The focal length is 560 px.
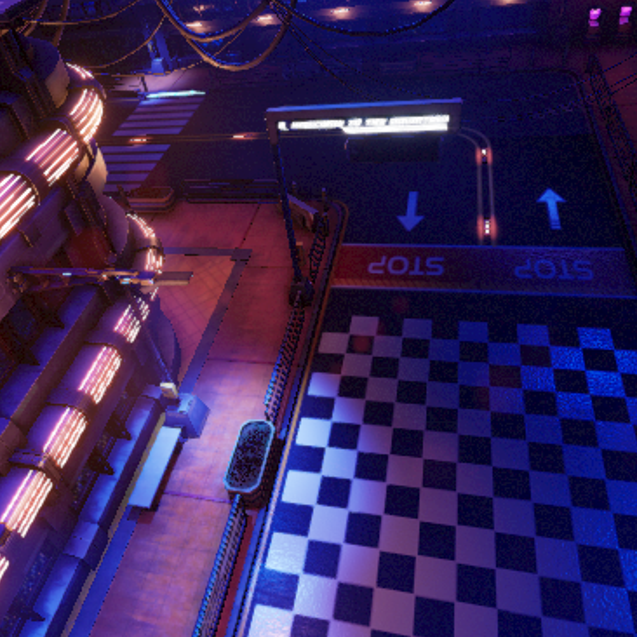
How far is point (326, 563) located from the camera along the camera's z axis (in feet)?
45.7

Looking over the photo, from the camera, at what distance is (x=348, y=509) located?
14.9 meters

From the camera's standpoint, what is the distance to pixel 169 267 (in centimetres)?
2302

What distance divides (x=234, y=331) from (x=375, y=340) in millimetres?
5018

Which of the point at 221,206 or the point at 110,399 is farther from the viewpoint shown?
the point at 221,206

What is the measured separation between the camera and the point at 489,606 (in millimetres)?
12930

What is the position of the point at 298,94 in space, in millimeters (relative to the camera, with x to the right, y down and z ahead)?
(-1340, -13841, 34448)

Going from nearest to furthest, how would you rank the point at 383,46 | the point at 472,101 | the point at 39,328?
the point at 39,328 → the point at 472,101 → the point at 383,46

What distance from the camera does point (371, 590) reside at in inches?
527

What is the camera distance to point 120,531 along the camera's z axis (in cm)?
1480

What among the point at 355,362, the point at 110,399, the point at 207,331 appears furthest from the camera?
the point at 207,331

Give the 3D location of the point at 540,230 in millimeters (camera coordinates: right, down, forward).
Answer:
(8576, -3423, 22334)

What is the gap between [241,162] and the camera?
29.2 metres

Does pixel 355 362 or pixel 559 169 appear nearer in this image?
pixel 355 362

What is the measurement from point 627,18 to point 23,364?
1444 inches

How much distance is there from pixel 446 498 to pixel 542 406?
417 centimetres

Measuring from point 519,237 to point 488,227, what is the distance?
1.29 m

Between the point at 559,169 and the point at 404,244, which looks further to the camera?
the point at 559,169

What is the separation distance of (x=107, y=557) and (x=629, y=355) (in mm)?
16149

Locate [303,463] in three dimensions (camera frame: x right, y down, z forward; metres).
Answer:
(-0.47, 4.17, 15.99)

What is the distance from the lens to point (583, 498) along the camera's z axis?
14.5 meters

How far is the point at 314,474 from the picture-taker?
15.7 m

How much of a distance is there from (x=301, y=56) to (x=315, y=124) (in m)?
25.2
